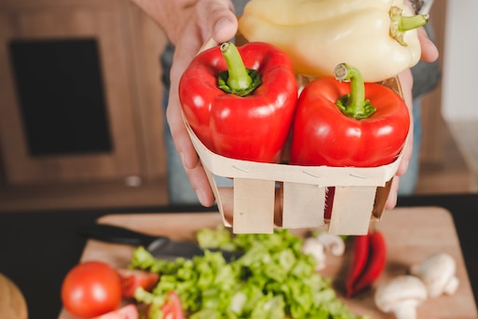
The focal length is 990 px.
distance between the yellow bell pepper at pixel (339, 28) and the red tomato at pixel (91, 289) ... 14.5 in.
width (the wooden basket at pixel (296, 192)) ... 6.2 in.
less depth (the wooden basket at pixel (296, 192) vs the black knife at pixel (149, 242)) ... The wooden basket.
